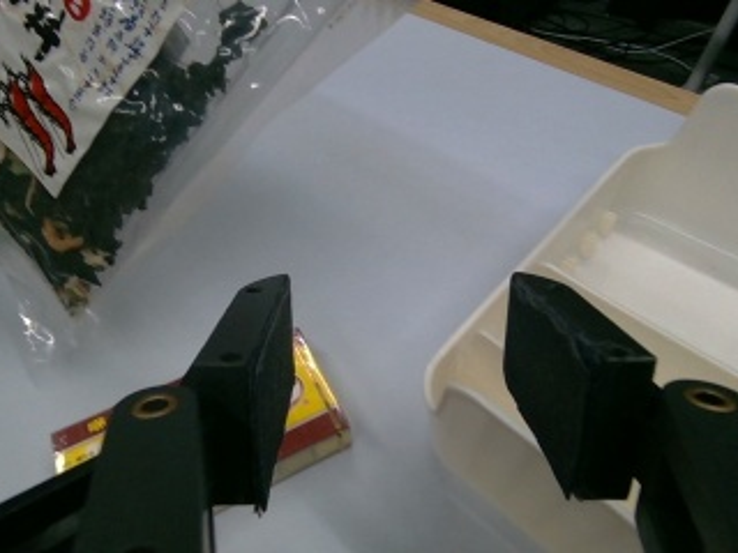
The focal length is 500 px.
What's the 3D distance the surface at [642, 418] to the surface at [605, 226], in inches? I get 10.2 in.
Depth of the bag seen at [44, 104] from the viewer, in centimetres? The bag seen at [44, 104] sits about 20.3 cm away.
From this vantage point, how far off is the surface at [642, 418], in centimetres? The camera is 7.2 cm from the surface at [642, 418].
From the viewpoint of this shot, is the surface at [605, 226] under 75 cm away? yes
